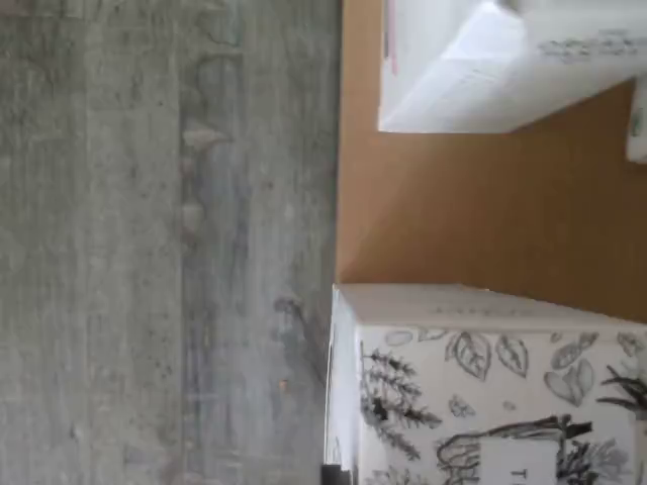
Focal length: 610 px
For the log: distance between the spot at pixel [49, 209] and the spot at pixel [286, 175] (mm)? Tell me briefly. -> Roughly 143 mm.
From the camera, how far is the spot at pixel [625, 256] (mm)? Tell me briefly. -> I'd say 310 mm.
Give an estimate of the distance between the spot at pixel [625, 256] and the spot at pixel [65, 295]. Answer in mm. Tell me briefly. -> About 316 mm apart.
What's the camera's distance to the spot at pixel [72, 24] (mm)? Tell me briefly. -> It's roughly 361 mm from the lens.
The spot at pixel [72, 24] from the spot at pixel [23, 289], distance (mm)? Tell me briefly. -> roughly 159 mm
How far is the spot at pixel [286, 175] from me, looking through this camera (mm)? Tell me briefly. -> That's 376 mm.
If I'm looking through this camera, how far away is the spot at pixel [65, 295] (mm)? Tell me briefly. -> It's about 370 mm away.
